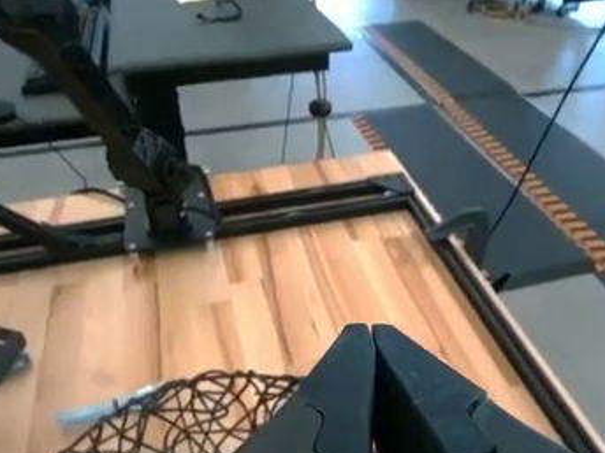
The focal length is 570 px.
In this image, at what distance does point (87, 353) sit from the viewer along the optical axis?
0.677 meters

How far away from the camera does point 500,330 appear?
0.680 meters

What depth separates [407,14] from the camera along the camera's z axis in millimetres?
4643

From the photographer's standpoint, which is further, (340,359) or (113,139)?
(113,139)

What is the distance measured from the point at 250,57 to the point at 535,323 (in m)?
1.335

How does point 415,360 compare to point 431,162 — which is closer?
point 415,360

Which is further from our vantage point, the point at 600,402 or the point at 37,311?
the point at 600,402

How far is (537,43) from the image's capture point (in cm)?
408.3

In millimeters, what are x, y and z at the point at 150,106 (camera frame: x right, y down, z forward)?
(-286, -226, 1093)

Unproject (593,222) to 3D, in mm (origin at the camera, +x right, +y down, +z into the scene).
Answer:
(1204, -17, 2312)

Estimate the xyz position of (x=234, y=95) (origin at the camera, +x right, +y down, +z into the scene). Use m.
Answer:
(-0.394, -0.763, 3.384)

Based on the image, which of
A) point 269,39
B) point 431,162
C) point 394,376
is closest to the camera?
point 394,376

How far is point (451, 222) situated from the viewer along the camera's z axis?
814 mm

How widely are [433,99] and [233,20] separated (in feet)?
7.534

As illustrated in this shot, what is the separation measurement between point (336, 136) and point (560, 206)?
1143mm

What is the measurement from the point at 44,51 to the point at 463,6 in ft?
16.054

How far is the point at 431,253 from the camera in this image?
81.7 cm

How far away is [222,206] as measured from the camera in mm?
893

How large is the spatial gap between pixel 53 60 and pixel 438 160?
2.349 m

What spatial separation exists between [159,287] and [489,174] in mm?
2166

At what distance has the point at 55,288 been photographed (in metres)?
0.770

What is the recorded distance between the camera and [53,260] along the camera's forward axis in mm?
815

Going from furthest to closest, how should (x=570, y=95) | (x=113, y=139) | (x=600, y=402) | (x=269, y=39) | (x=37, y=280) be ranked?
1. (x=570, y=95)
2. (x=600, y=402)
3. (x=269, y=39)
4. (x=37, y=280)
5. (x=113, y=139)
